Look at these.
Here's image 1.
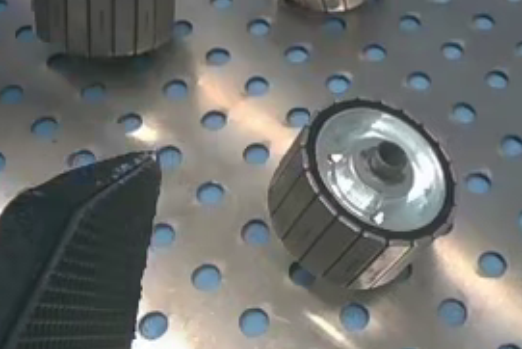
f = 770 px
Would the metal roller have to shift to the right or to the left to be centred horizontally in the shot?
left
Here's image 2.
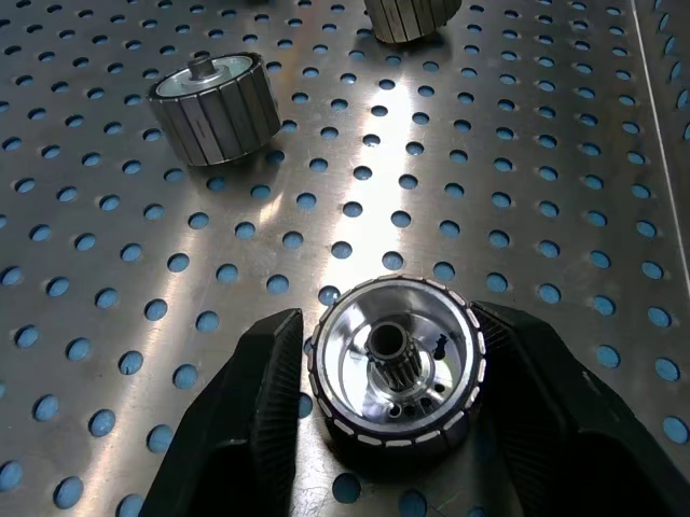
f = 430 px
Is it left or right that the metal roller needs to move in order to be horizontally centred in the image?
right
